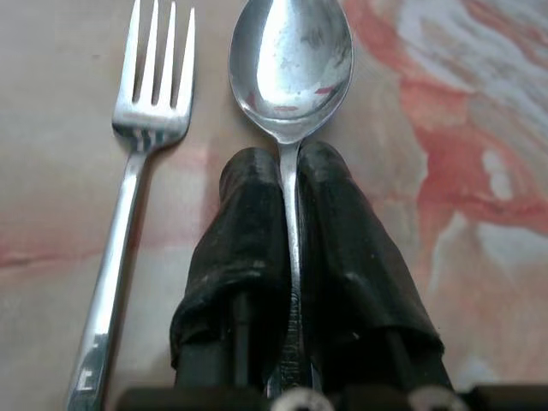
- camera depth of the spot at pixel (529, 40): 0.219 m
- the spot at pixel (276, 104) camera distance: 0.116 m
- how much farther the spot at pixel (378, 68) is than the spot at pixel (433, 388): 0.098 m
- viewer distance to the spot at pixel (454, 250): 0.118 m
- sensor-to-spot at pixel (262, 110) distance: 0.117 m
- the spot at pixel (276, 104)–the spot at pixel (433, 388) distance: 0.090 m
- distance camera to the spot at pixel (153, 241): 0.092 m
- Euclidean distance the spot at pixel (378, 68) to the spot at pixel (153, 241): 0.126 m
